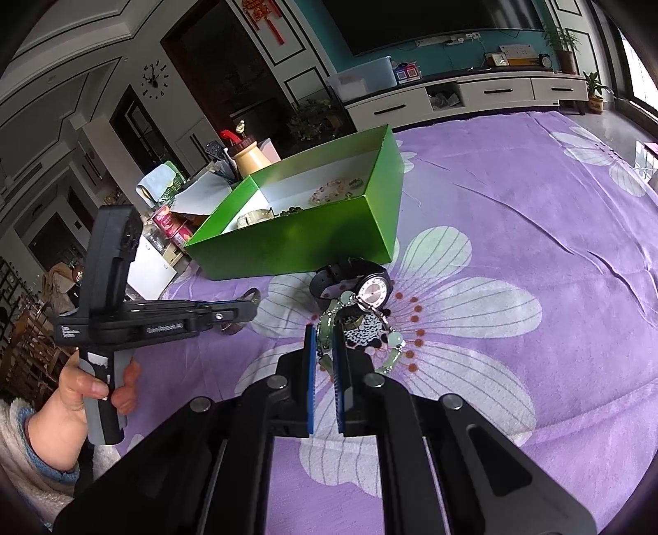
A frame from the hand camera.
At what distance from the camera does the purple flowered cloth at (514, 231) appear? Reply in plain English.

18.1 centimetres.

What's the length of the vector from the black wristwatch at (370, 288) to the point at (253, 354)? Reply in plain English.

About 12.6 centimetres apart.

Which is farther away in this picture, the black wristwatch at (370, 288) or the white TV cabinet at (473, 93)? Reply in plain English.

the white TV cabinet

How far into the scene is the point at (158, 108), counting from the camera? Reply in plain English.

About 208.4 centimetres.

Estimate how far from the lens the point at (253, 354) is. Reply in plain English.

Roughly 22.2 centimetres.

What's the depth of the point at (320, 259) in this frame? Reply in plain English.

Roughly 25.0 centimetres.

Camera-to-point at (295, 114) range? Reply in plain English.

180.0 centimetres.

